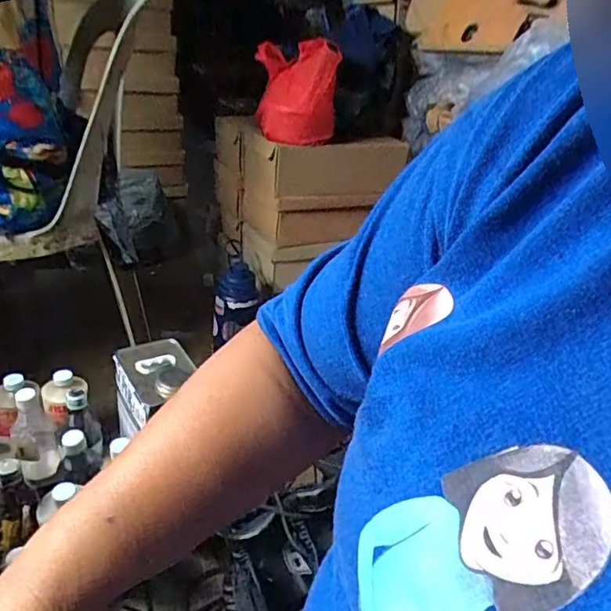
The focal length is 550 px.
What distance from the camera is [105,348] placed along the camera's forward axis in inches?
61.00

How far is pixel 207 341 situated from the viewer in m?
1.27

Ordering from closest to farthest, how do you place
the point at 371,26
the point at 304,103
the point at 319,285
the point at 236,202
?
the point at 319,285, the point at 304,103, the point at 371,26, the point at 236,202

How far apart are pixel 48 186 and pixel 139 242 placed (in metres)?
0.68

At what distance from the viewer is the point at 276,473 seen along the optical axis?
0.32 meters

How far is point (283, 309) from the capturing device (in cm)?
33.0

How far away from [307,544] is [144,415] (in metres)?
0.33

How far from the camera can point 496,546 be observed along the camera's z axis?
15.1cm

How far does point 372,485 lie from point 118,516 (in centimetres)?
14.9

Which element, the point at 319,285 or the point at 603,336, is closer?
the point at 603,336

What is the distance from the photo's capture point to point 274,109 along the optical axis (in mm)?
1032

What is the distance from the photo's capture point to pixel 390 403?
19.1 centimetres

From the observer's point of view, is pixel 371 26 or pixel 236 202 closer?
pixel 371 26

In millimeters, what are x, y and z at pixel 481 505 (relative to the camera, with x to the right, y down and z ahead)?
(51, 58, 158)

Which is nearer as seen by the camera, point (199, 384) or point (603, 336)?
point (603, 336)

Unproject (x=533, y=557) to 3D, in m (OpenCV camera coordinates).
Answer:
(0.061, 0.067, 0.146)

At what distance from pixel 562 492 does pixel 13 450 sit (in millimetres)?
875

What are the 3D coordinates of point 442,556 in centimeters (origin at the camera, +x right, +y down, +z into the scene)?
(3.9, 7.2, 15.7)

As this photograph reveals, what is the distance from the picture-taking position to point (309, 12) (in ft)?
7.40

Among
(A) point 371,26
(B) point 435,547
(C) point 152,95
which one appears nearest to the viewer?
(B) point 435,547

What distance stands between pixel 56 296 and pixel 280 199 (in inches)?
28.77

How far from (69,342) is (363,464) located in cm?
146.6

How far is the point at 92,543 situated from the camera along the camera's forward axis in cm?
26.2
